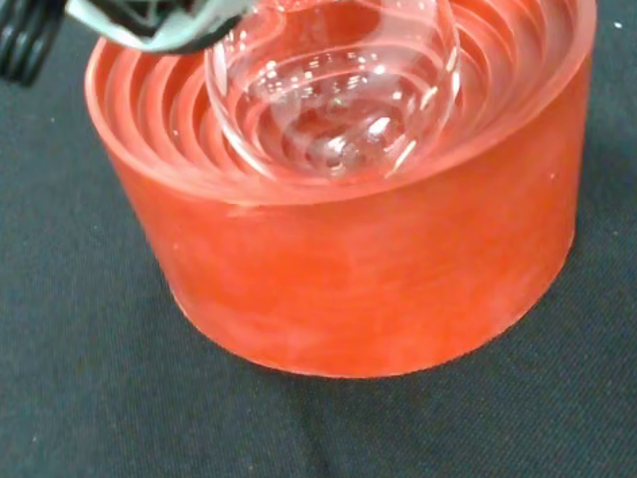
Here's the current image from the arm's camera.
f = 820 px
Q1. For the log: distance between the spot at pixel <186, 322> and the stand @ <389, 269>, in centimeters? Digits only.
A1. 5.8

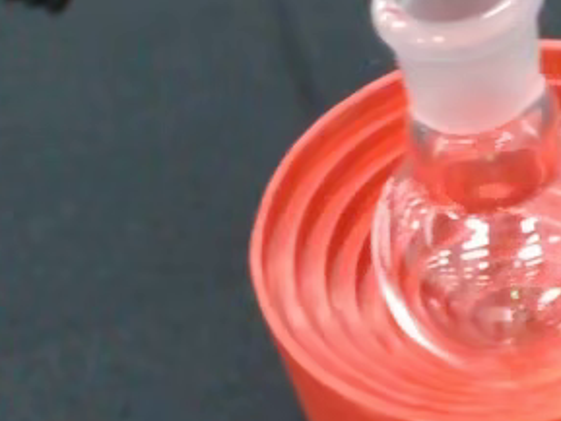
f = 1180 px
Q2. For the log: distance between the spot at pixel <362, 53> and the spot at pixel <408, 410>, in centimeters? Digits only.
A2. 16.4

